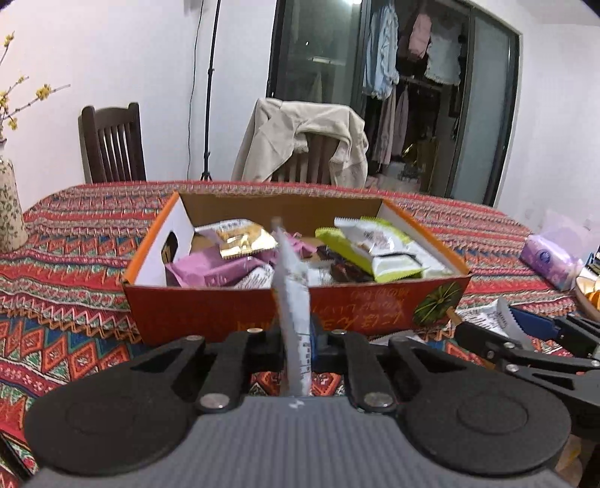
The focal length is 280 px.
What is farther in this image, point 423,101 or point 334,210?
point 423,101

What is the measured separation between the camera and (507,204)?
2188mm

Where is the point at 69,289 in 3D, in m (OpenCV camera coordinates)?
(-0.277, 0.048, 0.254)

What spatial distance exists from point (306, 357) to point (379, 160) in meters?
3.348

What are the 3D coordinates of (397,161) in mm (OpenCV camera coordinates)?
(1371, -1208, 3538)

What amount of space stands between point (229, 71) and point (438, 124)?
3.142 m

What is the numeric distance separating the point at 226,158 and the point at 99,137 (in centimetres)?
112.3

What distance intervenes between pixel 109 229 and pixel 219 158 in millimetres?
1480

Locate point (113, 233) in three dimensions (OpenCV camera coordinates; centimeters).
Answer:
(-30.1, -2.7, 38.7)

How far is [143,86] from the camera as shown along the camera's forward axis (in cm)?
94.8

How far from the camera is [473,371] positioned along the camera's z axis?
0.063 meters

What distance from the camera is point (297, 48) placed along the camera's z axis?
1.628 meters

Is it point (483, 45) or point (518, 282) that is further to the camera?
point (483, 45)

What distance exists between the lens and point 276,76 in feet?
5.473

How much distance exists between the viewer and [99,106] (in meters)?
0.674

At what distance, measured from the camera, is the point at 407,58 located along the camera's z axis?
7.314 ft

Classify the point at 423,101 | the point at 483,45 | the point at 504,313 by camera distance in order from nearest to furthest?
the point at 504,313 → the point at 483,45 → the point at 423,101

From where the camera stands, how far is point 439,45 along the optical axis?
6.844 feet

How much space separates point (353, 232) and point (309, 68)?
194.7 cm

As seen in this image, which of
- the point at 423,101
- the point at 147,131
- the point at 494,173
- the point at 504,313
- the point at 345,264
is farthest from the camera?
the point at 423,101

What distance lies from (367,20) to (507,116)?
159.7 cm

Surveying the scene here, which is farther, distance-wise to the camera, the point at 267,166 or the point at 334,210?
the point at 267,166

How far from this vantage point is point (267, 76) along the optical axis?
1624 mm
